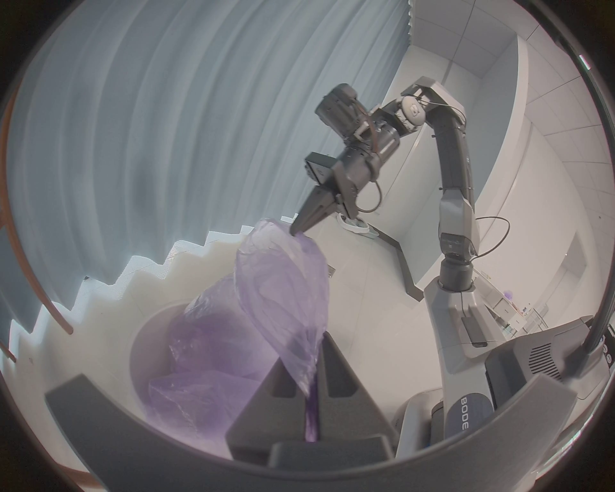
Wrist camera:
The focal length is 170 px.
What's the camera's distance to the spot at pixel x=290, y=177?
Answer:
about 103.3 centimetres
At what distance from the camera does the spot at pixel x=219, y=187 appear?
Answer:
about 66.8 centimetres
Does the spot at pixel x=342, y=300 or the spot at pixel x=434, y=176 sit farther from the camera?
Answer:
the spot at pixel x=434, y=176
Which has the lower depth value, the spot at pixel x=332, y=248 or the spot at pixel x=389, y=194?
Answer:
the spot at pixel x=332, y=248
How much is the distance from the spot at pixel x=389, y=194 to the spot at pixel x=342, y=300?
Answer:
about 168.8 centimetres
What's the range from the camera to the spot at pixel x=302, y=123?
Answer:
about 76.9 centimetres
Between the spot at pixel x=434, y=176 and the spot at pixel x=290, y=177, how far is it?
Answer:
about 179.6 centimetres
